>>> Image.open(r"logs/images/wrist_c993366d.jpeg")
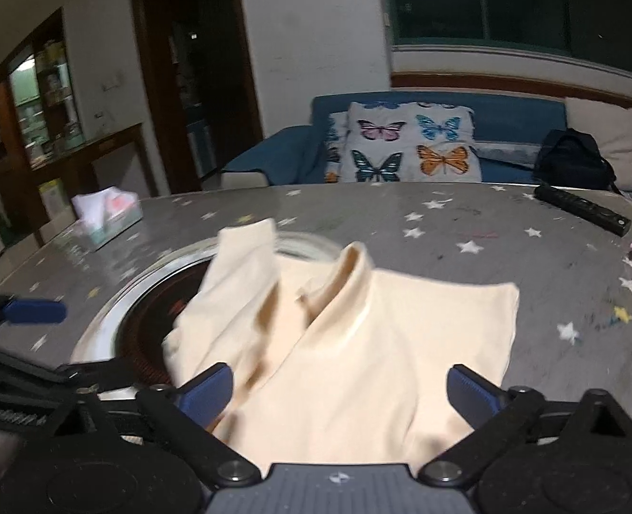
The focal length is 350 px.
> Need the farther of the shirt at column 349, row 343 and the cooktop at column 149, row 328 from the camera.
the cooktop
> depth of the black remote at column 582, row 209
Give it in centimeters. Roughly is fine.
40 cm
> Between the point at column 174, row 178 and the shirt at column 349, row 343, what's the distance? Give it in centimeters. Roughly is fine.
258 cm
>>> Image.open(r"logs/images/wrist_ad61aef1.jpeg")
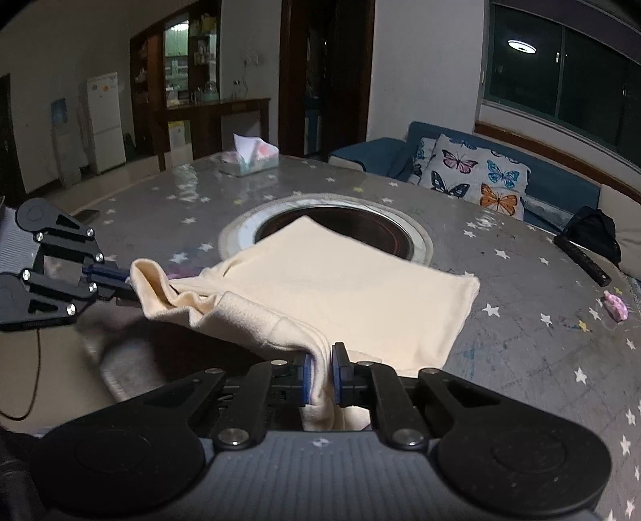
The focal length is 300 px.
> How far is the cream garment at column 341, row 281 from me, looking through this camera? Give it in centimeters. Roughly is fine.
34 cm
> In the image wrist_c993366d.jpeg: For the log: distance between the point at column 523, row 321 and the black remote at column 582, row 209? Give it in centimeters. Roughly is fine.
27 cm
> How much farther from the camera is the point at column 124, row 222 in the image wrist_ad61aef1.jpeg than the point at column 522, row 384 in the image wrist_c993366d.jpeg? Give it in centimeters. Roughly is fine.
27 cm
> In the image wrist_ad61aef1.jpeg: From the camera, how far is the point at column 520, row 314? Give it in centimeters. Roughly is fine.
31 cm
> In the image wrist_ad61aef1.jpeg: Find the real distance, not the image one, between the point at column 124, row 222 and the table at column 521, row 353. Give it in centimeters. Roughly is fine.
66 cm
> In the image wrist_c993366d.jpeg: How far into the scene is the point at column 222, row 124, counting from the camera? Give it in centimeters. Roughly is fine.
275 cm
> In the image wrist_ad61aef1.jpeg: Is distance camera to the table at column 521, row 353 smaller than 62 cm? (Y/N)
Y
